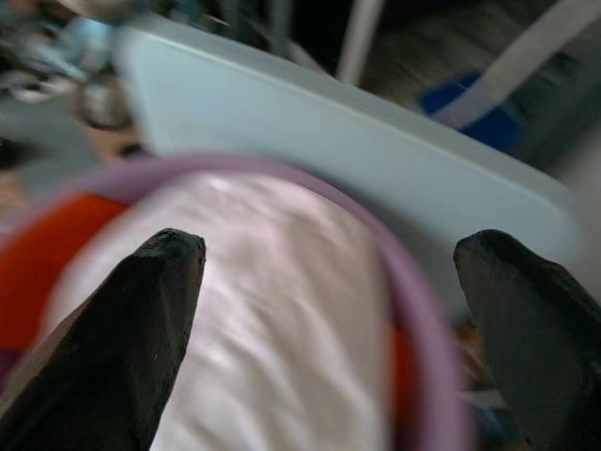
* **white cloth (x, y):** (272, 310)
